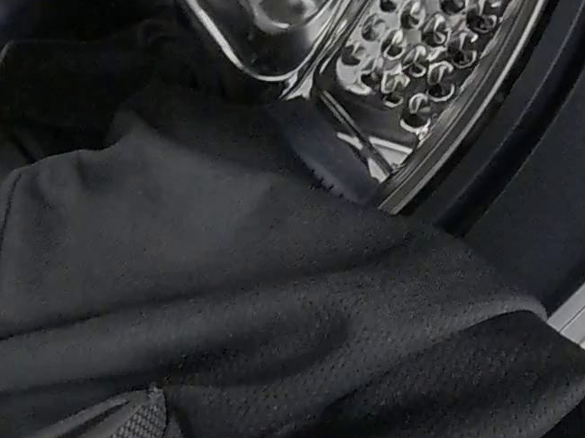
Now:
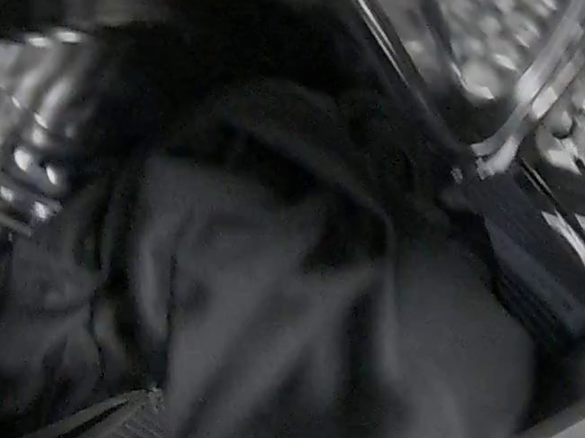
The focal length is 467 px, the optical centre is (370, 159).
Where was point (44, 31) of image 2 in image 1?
out of view
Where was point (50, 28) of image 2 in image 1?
out of view
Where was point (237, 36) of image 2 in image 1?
out of view
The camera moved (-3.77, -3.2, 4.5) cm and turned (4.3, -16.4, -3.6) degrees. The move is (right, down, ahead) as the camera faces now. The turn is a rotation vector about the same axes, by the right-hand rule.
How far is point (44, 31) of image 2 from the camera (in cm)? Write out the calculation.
In image 1: out of view, so can't triangulate
Depth by eye ≈ 20.3 cm
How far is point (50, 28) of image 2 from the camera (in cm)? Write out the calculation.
In image 1: out of view, so can't triangulate
Depth by eye ≈ 20.3 cm
